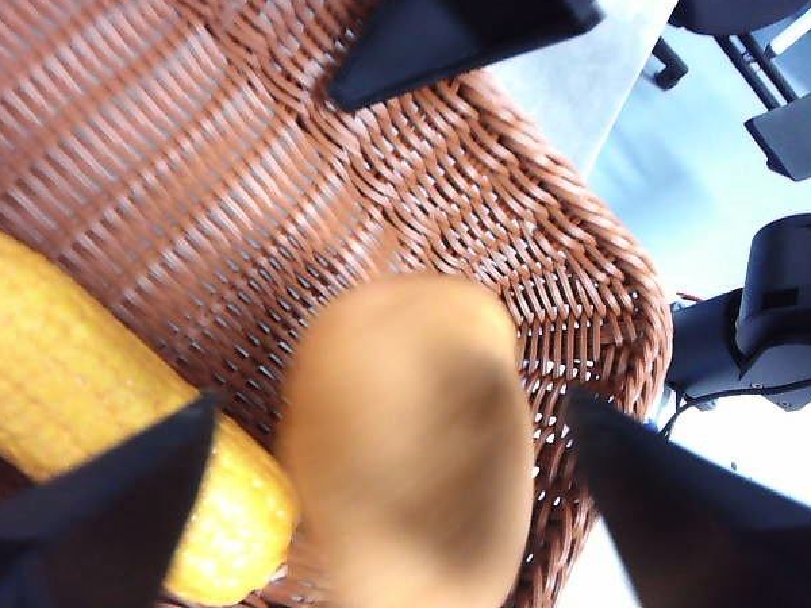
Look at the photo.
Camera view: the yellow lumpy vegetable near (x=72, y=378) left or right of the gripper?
Confirmed: left.
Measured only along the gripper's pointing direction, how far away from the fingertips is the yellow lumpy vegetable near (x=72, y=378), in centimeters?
3.8 cm along the approach axis.
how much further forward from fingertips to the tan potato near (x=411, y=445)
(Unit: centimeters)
2.9 cm in the pointing direction.
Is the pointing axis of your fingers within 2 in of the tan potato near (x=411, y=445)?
yes
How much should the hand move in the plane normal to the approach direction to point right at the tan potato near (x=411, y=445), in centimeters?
Move 0.5 cm right and 3.0 cm down.
